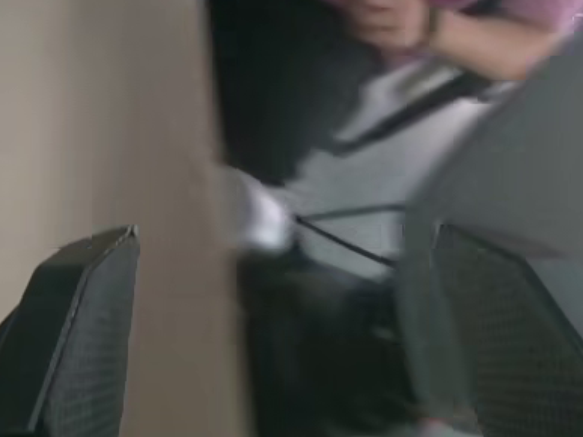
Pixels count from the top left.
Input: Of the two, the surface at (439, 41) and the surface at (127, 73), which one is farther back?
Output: The surface at (439, 41).
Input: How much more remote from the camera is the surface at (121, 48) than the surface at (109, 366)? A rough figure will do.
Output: 0.17 meters.
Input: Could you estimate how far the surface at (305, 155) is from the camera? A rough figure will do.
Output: 0.87 meters.
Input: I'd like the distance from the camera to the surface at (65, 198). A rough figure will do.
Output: 0.20 meters.
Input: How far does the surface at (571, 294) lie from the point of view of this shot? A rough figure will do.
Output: 0.07 meters.
